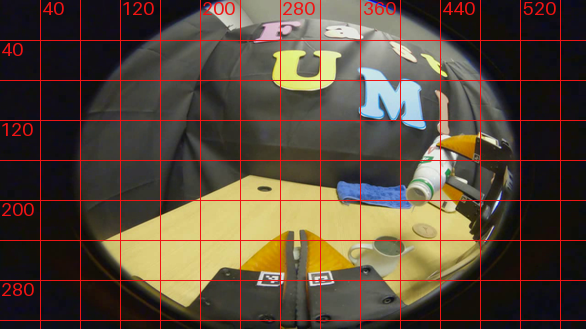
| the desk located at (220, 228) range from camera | 10.4 inches. |
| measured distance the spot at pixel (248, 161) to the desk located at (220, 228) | 19.4 inches. |
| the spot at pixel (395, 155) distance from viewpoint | 21.9 inches. |
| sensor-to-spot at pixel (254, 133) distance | 25.7 inches. |
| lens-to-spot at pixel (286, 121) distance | 24.5 inches. |
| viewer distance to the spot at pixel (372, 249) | 6.3 inches. |
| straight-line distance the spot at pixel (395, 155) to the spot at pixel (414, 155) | 4.8 inches. |
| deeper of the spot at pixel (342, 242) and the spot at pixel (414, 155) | The spot at pixel (414, 155). |
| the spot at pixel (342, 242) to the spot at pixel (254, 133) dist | 23.9 inches. |
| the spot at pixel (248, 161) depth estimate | 28.2 inches. |
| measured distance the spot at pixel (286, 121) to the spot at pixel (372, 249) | 24.1 inches. |
